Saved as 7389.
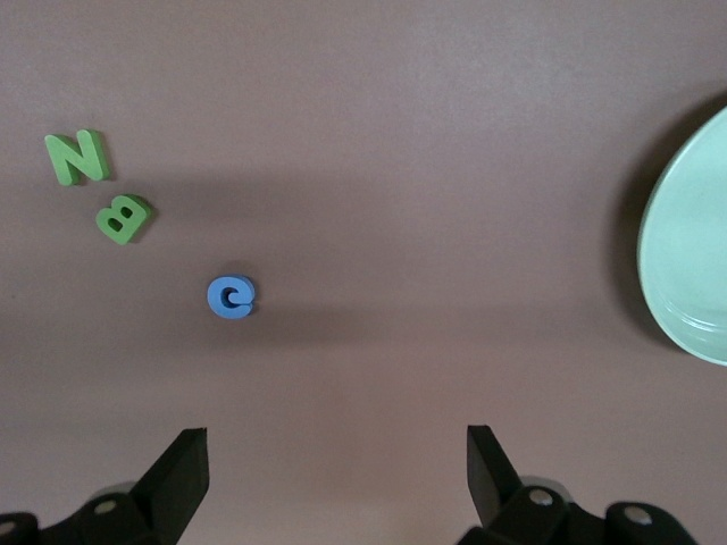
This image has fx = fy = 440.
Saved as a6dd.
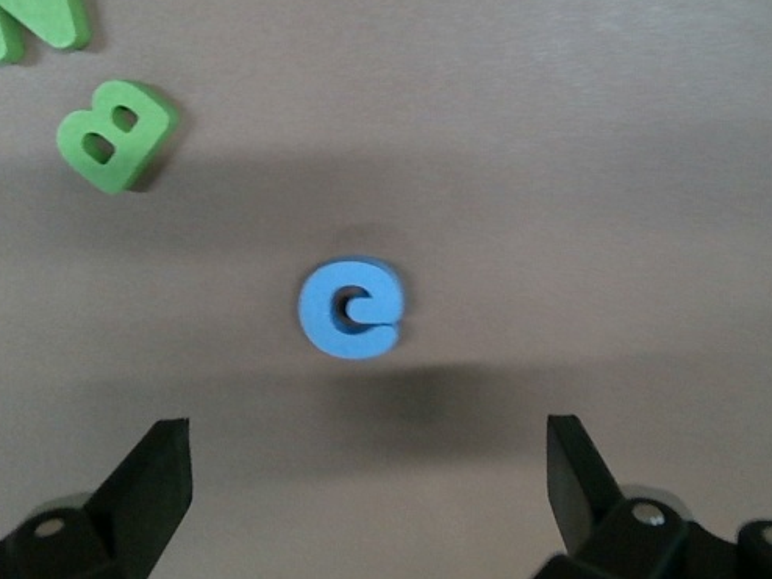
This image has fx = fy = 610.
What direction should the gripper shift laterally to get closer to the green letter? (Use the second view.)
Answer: Left.
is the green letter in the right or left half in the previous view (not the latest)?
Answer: Left.
